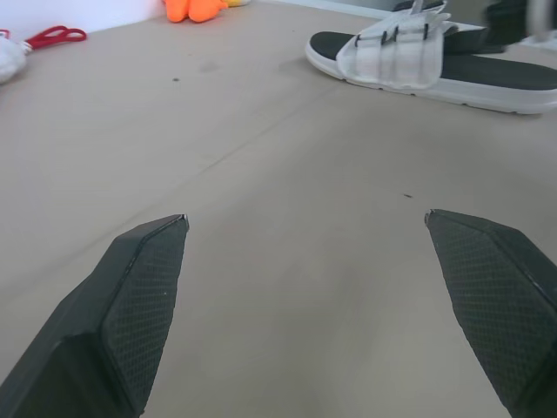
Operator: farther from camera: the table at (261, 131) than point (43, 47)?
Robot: no
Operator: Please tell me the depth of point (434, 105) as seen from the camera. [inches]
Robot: 13.3
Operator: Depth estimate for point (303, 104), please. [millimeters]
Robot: 331
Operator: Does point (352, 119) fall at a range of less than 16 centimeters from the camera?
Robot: no
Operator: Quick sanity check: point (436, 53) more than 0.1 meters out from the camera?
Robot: yes
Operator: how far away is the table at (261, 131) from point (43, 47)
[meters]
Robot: 0.418
